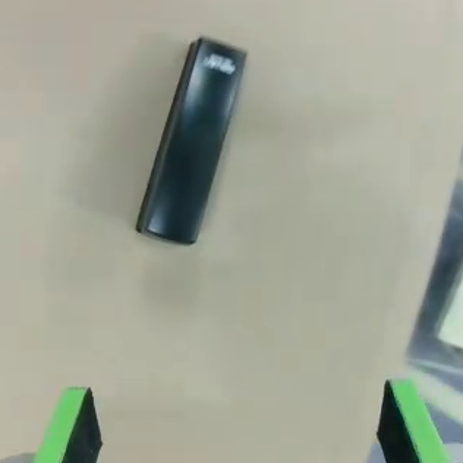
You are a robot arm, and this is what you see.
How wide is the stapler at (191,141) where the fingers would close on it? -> 3.1 centimetres
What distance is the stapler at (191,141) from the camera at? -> 26.8 centimetres
